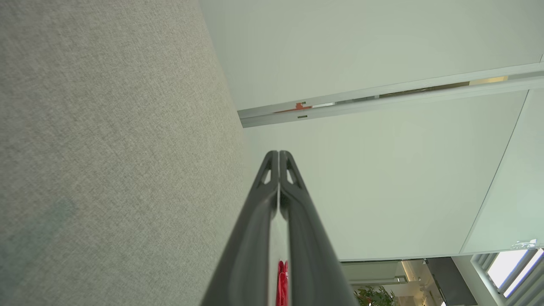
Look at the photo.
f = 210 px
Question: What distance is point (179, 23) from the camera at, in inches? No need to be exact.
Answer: 10 inches

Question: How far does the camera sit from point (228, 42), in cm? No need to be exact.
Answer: 64 centimeters

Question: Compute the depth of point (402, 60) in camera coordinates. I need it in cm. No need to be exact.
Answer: 62 centimeters

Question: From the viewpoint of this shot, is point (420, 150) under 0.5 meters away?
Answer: No

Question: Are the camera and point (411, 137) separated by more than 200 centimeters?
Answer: No

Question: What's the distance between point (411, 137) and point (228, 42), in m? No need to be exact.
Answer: 0.73 meters

